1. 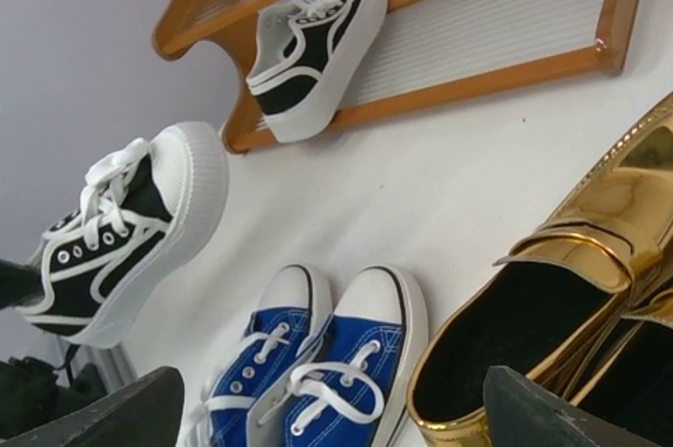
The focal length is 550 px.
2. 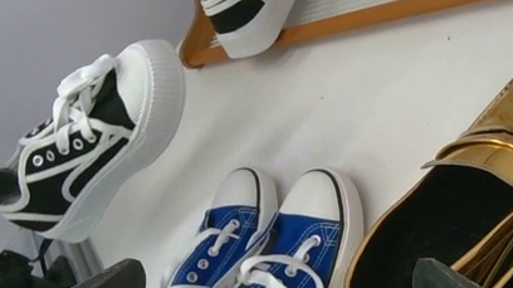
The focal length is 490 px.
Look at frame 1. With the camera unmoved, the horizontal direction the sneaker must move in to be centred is right.
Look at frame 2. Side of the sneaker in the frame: left.
